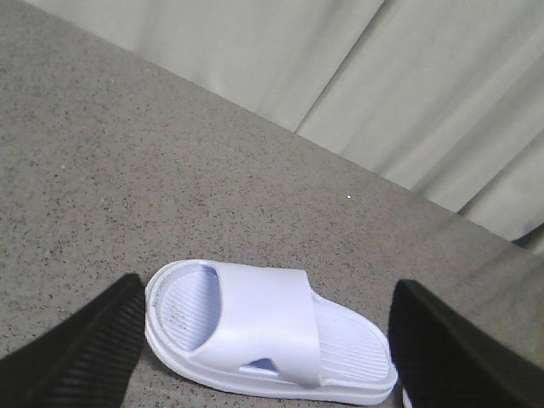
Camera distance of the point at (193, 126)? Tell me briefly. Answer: The point at (193, 126) is at a depth of 509 mm.
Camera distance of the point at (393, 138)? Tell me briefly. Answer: The point at (393, 138) is at a depth of 710 mm.
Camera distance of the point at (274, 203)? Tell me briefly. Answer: The point at (274, 203) is at a depth of 496 mm.
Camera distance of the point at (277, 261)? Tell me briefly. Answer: The point at (277, 261) is at a depth of 429 mm.
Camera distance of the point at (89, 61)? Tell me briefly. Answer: The point at (89, 61) is at a depth of 479 mm.
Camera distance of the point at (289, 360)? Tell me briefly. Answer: The point at (289, 360) is at a depth of 297 mm.
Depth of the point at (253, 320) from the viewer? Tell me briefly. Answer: In camera coordinates, the point at (253, 320) has a depth of 298 mm.
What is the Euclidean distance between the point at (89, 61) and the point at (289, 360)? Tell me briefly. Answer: Measured in 3D, the distance from the point at (89, 61) to the point at (289, 360) is 389 mm.
